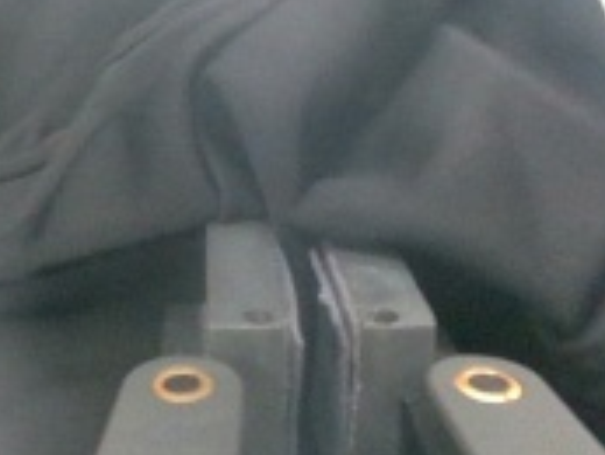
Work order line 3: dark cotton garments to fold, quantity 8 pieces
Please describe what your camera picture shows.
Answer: A two-jaw gripper with brass-coloured rings on its arms is up against a rumpled, dark grey or black fabric that fills most of the view.
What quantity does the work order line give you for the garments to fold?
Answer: The work order line gives a quantity of 8 pieces.
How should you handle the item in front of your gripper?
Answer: Pinch a fold and lift gently.
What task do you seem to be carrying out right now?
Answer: I seem to be grasping or handling a piece of cloth.
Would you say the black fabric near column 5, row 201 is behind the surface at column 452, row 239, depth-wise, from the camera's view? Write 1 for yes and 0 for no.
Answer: 1
